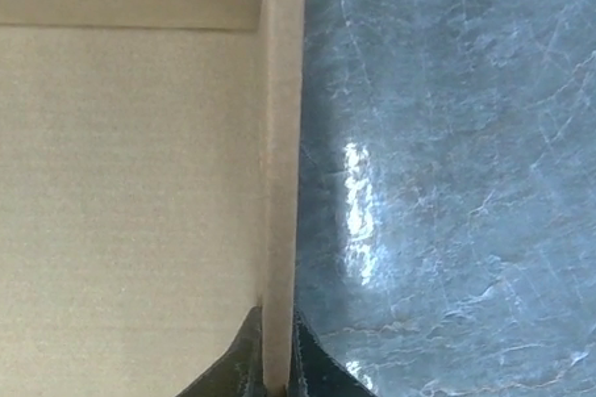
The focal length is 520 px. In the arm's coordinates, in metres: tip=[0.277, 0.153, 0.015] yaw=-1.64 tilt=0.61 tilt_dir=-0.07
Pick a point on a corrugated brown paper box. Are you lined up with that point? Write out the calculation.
Corrugated brown paper box: pixel (84, 101)
Going straight down, the gripper lands at: (279, 316)
Gap right in the picture ≈ -0.049 m
Gap up in the picture ≈ 0.062 m
Picture right, in the arm's axes = (cos(yaw), sin(yaw)) = (cos(-1.64), sin(-1.64)) = (-0.069, -0.998)
Picture up, in the arm's axes = (-sin(yaw), cos(yaw)) = (0.998, -0.069)
Move = gap right × picture right + gap up × picture up = -0.049 × (-0.069, -0.998) + 0.062 × (0.998, -0.069) = (0.065, 0.045) m
Goal = tip + move = (0.277, 0.153) + (0.065, 0.045) = (0.342, 0.198) m
Distance to move = √(0.065² + 0.045²) = 0.079 m
Lined up (within 0.02 m)? 0.079 ≥ 0.02, so no
